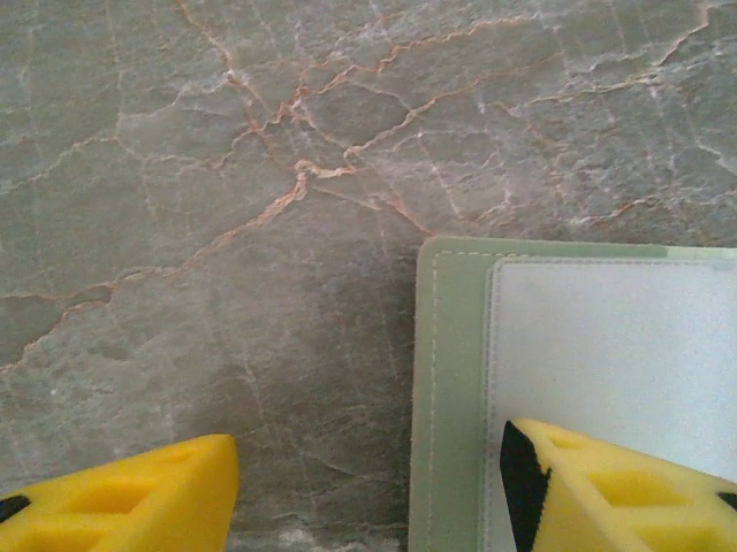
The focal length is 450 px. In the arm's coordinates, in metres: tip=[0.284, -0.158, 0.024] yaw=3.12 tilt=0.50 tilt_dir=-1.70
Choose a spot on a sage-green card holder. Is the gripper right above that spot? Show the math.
Sage-green card holder: pixel (602, 339)
Where the gripper would land: (366, 425)
Gap right in the picture ≈ 0.051 m
Gap up in the picture ≈ 0.020 m
Picture right, in the arm's axes = (cos(yaw), sin(yaw)) = (cos(3.12), sin(3.12)) = (-1.000, 0.022)
Picture up, in the arm's axes = (-sin(yaw), cos(yaw)) = (-0.022, -1.000)
Move = gap right · picture right + gap up · picture up = 0.051 · (-1.000, 0.022) + 0.020 · (-0.022, -1.000) = (-0.051, -0.019) m
Goal = tip + move = (0.284, -0.158) + (-0.051, -0.019) = (0.233, -0.177) m
Distance to move = √((-0.051)² + (-0.019)²) = 0.054 m
Lined up (within 0.02 m)? 0.054 ≥ 0.02, so no
